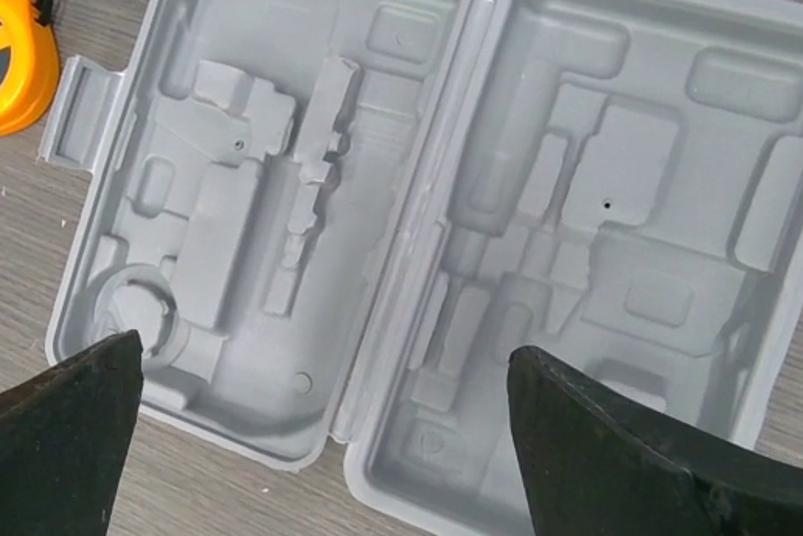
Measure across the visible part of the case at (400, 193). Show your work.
True span ~ 26.9 cm
Opposite edges: (62, 76), (793, 329)
Apparent span = sqrt((793 - 62)**2 + (329 - 76)**2) = 774 px
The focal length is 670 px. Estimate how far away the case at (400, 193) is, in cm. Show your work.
Distance = focal length * true span / apparent span = 670 * 26.9 / 774 = 23.3 cm
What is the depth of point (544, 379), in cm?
12.4
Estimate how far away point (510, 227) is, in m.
0.239
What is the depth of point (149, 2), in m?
0.261
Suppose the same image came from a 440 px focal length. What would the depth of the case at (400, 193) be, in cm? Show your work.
Distance = focal length * true span / apparent span = 440 * 26.9 / 774 = 15.3 cm
